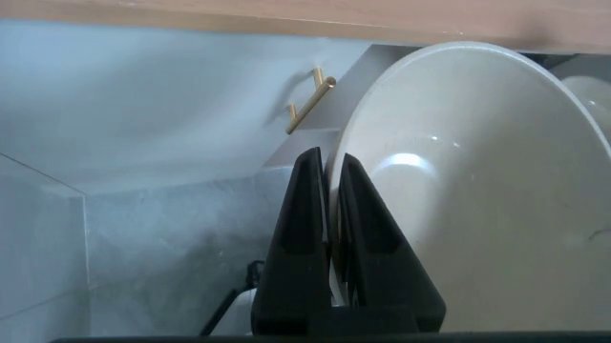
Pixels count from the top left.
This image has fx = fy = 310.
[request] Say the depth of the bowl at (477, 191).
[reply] approx. 17 centimeters
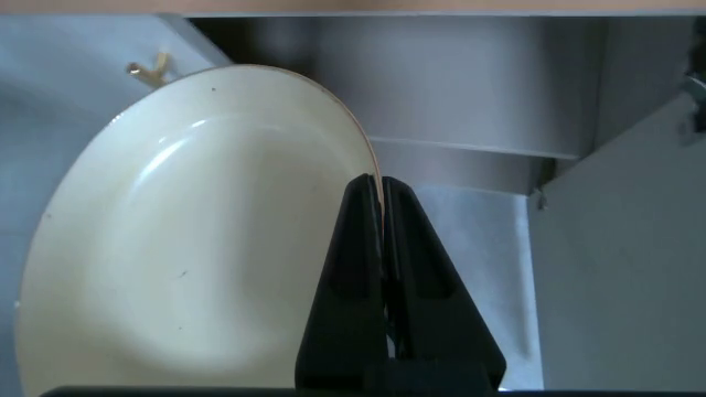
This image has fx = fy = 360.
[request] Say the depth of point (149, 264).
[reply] approx. 16 centimeters
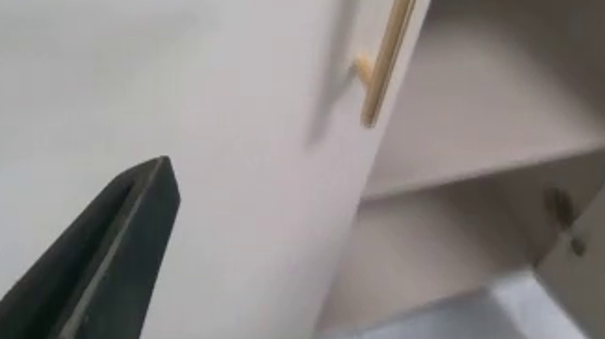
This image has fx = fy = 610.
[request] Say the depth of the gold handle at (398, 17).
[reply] approx. 33 centimeters
